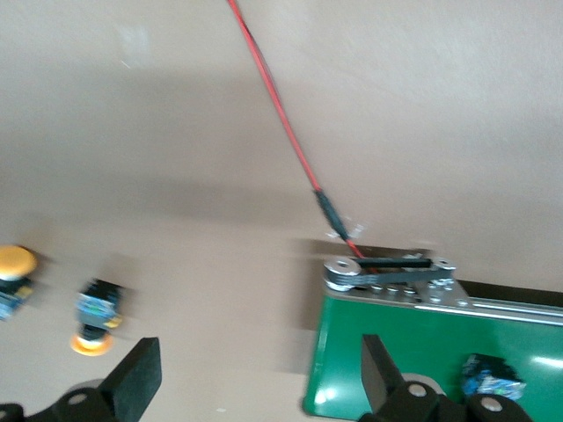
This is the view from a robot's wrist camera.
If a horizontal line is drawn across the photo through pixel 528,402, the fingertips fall above it.
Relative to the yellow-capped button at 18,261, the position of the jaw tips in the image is lower.
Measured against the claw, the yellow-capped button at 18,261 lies left.
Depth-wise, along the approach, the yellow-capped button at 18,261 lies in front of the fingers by 18.5 centimeters.
